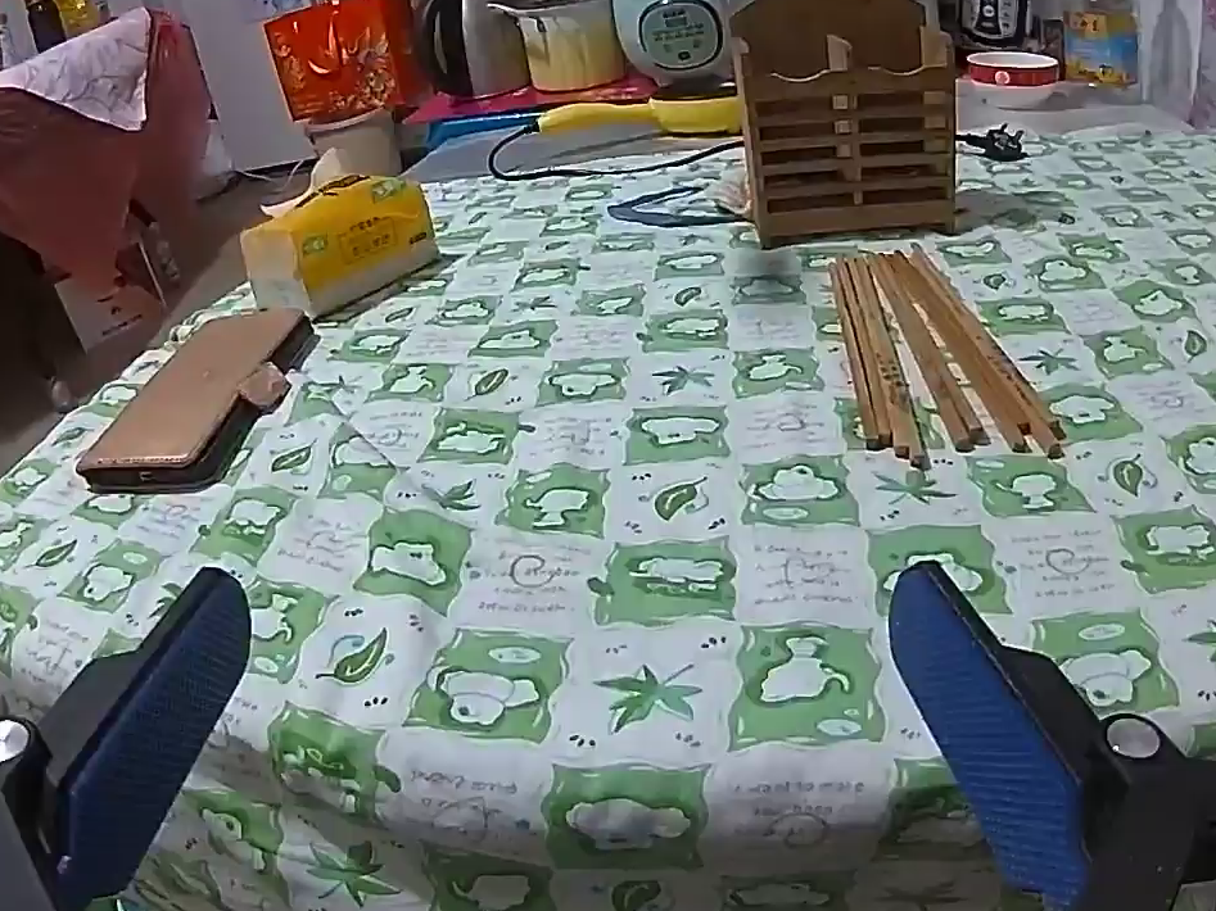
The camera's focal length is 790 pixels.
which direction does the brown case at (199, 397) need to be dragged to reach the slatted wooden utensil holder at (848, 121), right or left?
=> right
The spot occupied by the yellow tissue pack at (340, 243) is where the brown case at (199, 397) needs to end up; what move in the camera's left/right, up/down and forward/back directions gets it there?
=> 0.05 m right, 0.10 m up, 0.12 m forward
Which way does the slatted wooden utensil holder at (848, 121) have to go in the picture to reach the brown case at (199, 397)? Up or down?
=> down
